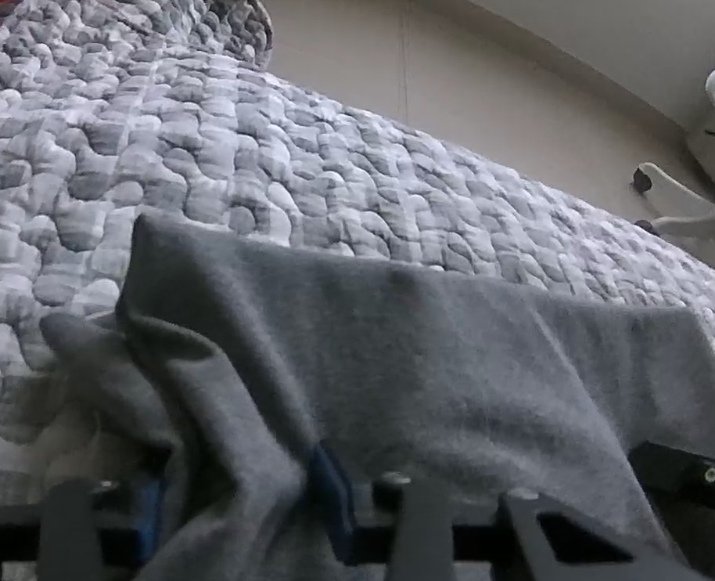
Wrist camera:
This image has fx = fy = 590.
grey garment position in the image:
(408, 345)
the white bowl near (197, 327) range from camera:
not visible
